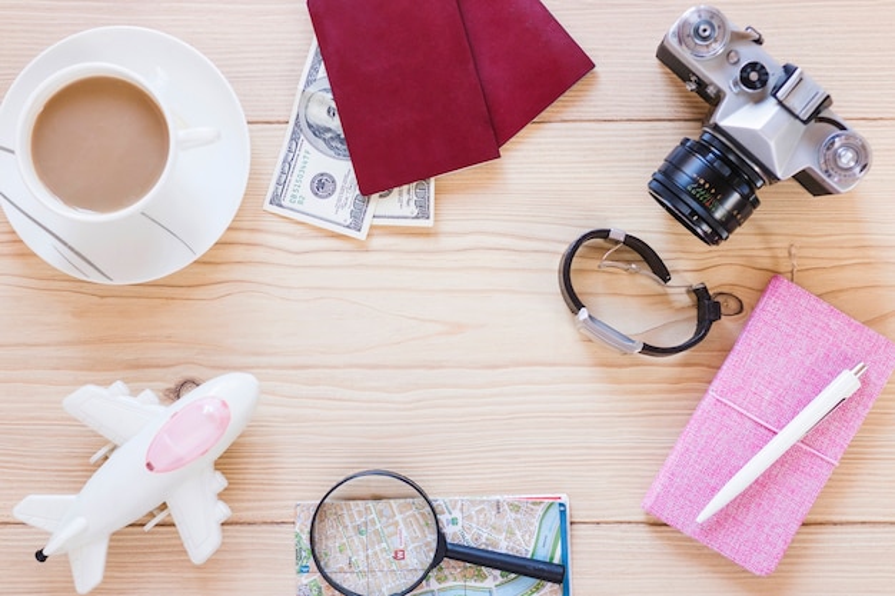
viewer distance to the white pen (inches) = 32.2
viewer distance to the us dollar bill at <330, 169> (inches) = 33.2
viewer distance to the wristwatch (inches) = 33.0
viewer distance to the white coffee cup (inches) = 30.8
